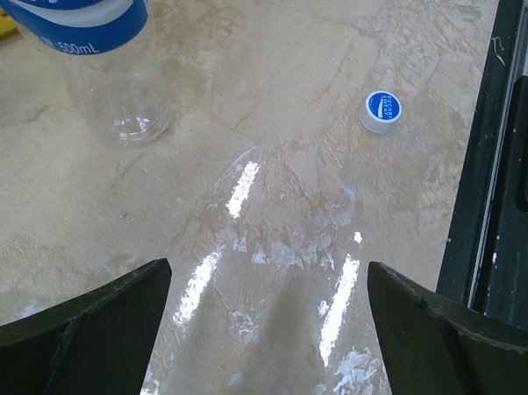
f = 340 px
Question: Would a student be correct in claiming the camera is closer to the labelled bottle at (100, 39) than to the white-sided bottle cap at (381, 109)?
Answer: Yes

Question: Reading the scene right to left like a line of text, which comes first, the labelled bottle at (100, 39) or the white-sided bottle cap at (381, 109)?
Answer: The white-sided bottle cap

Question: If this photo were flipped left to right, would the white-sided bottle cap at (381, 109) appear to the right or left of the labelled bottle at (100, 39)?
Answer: Left

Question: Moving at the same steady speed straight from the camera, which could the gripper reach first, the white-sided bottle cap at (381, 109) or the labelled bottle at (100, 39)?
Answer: The labelled bottle

